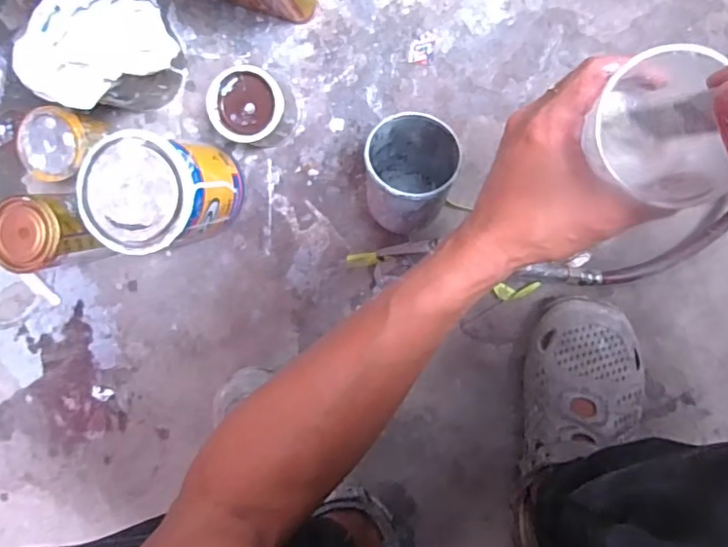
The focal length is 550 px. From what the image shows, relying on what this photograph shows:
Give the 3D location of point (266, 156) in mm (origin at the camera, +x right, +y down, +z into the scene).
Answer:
(-106, -131, 591)

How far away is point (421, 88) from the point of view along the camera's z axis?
1.829 ft

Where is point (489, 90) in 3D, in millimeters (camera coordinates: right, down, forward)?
(131, -192, 549)

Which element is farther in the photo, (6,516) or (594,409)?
(6,516)

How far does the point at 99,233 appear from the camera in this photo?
48.7 cm

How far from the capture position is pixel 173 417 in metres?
0.660

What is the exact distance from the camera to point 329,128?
577 mm

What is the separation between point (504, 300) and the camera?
578 millimetres

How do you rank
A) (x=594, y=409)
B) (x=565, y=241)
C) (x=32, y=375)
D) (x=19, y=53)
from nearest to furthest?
(x=565, y=241), (x=19, y=53), (x=594, y=409), (x=32, y=375)

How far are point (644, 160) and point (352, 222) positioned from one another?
337 millimetres

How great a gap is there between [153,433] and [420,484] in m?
0.312

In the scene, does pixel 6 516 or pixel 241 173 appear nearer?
pixel 241 173

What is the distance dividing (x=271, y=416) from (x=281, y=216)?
0.318 meters

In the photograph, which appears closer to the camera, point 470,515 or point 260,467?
point 260,467

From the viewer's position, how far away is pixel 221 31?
576 mm

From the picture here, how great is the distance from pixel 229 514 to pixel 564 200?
24.1 centimetres

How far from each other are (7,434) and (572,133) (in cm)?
72.7

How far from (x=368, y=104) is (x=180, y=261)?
275 millimetres

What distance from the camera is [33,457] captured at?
2.287ft

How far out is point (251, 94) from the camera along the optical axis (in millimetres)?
516

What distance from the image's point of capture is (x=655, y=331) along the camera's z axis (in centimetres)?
56.9

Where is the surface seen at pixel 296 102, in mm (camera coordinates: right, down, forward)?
(-72, -185, 573)

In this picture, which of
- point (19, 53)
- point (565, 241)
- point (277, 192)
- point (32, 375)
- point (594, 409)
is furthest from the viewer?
point (32, 375)
